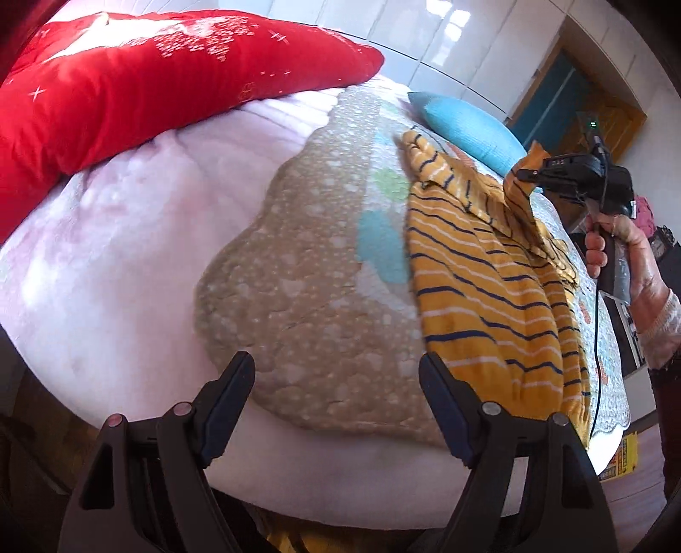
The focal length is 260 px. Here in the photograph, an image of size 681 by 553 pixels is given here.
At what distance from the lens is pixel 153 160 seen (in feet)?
0.697

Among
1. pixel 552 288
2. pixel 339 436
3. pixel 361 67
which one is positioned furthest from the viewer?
pixel 361 67

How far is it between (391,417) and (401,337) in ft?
0.203

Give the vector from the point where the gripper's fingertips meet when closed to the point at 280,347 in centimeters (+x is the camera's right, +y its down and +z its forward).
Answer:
(-3.2, 0.2, 1.4)

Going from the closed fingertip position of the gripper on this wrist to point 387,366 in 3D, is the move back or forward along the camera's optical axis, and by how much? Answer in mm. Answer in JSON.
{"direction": "forward", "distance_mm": 33}

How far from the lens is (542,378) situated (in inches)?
7.11

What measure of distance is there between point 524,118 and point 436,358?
3.487 m

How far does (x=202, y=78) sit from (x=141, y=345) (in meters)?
0.315

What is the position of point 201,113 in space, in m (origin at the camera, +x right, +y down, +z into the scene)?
(-0.187, -0.234, 0.266)

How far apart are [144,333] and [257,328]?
7.4 centimetres

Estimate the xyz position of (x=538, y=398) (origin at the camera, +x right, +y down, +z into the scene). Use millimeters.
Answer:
(186, 106, 171)

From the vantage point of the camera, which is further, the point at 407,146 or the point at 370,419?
the point at 407,146

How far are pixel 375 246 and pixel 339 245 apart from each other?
0.038 m

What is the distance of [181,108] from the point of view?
0.226 meters

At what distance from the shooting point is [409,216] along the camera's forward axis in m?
0.281

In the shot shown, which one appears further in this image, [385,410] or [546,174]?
[546,174]

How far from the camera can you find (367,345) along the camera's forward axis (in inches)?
6.64

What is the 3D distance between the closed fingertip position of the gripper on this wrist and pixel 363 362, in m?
0.036

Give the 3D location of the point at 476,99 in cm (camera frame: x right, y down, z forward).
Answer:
(112.6, -148.7, 149.2)

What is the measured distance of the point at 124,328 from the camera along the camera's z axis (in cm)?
12.1

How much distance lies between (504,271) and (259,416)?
306mm

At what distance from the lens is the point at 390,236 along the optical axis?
255 mm

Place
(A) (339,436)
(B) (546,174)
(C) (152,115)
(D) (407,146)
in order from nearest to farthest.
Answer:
1. (A) (339,436)
2. (C) (152,115)
3. (B) (546,174)
4. (D) (407,146)

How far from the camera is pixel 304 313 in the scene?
166 millimetres

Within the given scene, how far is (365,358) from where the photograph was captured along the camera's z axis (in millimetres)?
161

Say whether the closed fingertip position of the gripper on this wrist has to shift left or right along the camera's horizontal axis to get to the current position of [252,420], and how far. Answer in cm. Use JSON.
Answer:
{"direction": "left", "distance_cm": 4.5}
